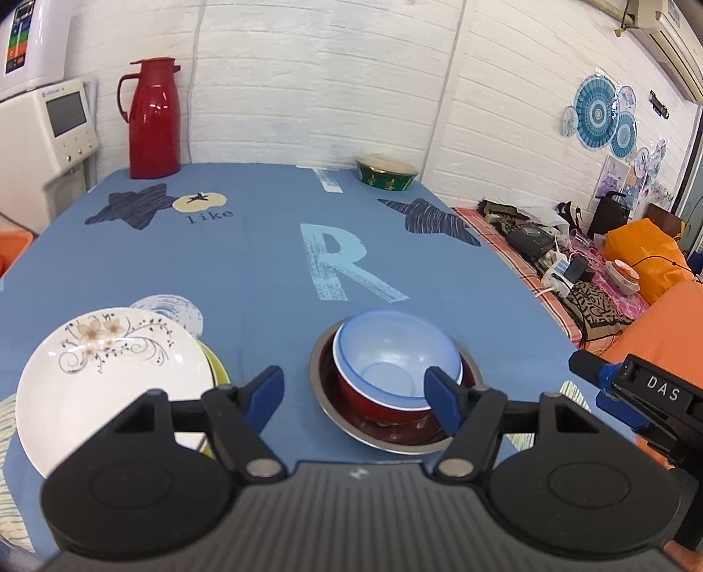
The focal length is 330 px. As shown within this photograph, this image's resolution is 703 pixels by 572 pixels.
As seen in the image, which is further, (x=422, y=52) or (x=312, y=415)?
(x=422, y=52)

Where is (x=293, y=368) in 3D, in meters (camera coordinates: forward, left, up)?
(0.296, 0.065, -0.070)

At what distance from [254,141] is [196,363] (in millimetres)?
708

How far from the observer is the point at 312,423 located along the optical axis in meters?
0.25

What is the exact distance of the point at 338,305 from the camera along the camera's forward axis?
1.259 feet

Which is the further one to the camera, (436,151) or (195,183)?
(436,151)

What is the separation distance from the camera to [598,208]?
115.7 centimetres

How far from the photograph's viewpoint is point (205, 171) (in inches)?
27.18

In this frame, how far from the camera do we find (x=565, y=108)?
86.1 centimetres

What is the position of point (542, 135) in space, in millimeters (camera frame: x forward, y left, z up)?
(918, -623, 545)

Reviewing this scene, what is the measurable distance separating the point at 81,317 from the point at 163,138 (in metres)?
0.57

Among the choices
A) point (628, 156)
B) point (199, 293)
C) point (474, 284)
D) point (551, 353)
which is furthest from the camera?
point (628, 156)

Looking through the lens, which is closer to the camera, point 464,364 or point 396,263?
point 464,364

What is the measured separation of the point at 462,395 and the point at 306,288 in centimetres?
31.2

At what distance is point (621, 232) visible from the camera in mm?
948

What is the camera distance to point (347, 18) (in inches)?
23.88

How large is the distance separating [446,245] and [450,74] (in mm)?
564

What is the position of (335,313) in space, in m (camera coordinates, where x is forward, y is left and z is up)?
(0.371, 0.031, -0.023)

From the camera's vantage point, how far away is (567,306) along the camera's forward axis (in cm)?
65.9

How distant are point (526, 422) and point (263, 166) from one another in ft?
2.75

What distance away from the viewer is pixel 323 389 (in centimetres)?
23.5

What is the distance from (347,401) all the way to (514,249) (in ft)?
2.50

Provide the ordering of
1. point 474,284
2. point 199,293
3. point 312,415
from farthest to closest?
point 474,284 > point 199,293 > point 312,415
